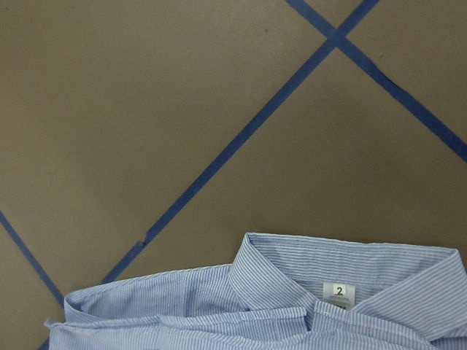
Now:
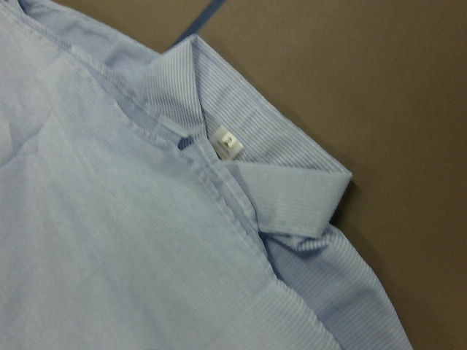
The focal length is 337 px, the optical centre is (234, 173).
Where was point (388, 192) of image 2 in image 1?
out of view
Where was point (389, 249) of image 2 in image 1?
out of view
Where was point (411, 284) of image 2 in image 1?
out of view
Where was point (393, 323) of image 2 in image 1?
out of view
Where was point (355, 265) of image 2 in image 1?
out of view
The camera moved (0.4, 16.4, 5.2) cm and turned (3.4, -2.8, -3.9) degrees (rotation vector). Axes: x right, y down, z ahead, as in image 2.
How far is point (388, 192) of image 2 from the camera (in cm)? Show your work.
Same point in image 1: out of view, so can't triangulate
Depth ≈ 21.5 cm
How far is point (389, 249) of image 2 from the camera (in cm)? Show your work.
Same point in image 1: out of view, so can't triangulate
Depth ≈ 21.3 cm
